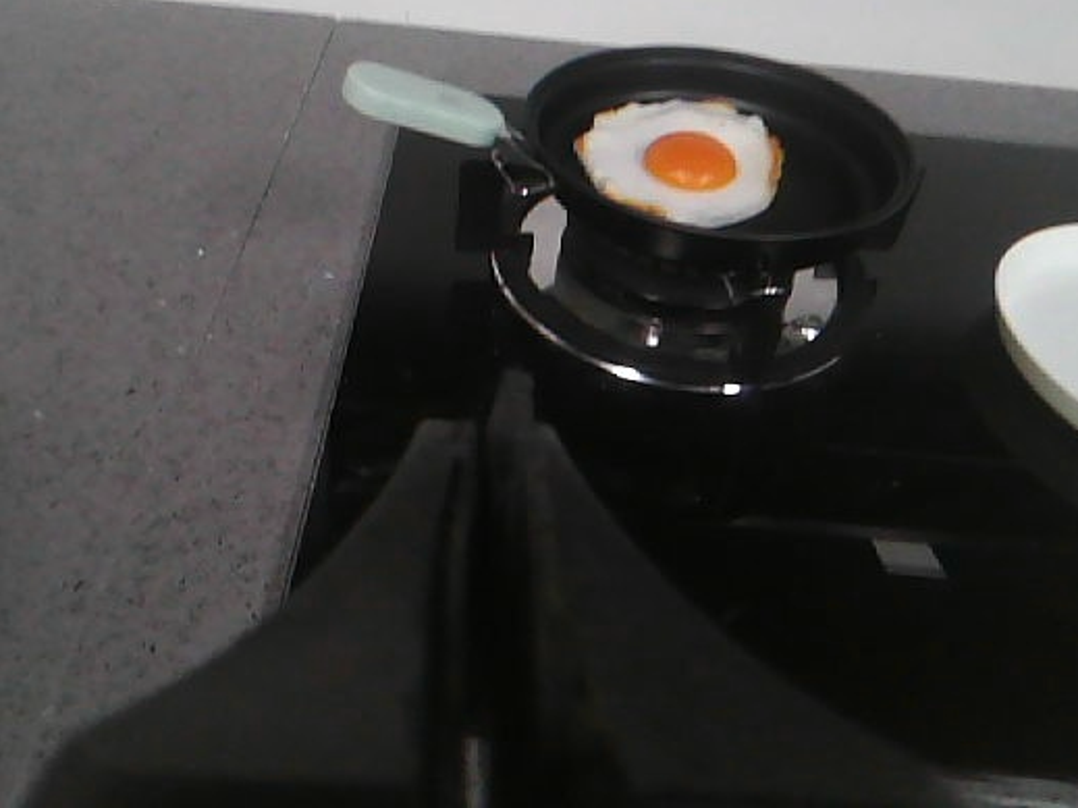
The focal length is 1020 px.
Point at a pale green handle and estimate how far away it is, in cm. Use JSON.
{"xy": [395, 96], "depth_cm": 38.3}
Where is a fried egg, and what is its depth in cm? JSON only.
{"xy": [686, 163], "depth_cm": 43.3}
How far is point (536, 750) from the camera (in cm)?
6.9
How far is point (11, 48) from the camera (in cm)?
63.0
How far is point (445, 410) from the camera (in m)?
0.407
